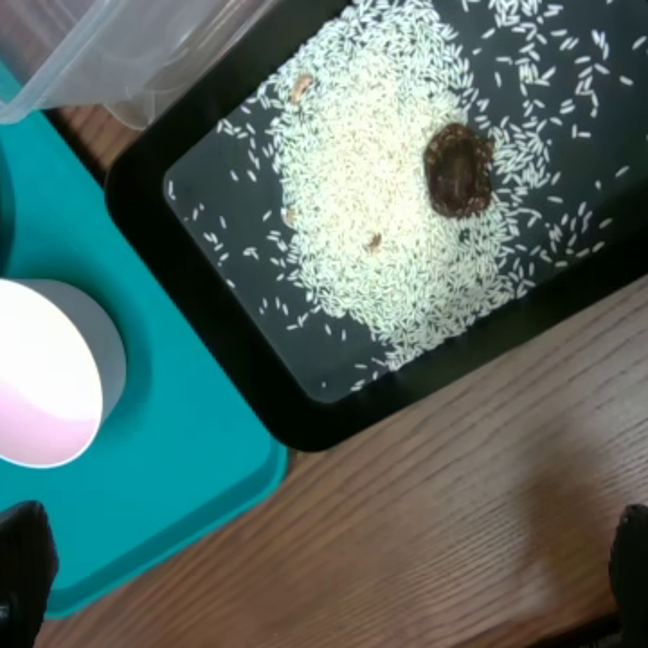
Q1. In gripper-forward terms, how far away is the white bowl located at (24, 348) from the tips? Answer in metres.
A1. 0.267 metres

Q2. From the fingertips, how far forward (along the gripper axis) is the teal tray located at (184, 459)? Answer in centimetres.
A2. 24.5 centimetres

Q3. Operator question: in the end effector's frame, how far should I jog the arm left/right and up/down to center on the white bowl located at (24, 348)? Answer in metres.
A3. 0.202 metres left and 0.103 metres down

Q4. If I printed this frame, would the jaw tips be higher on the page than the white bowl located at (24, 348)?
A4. No

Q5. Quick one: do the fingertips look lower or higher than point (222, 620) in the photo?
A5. Higher

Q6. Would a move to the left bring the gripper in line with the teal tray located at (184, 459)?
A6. Yes

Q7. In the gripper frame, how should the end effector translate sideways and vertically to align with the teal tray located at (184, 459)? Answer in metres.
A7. 0.099 metres left and 0.175 metres down

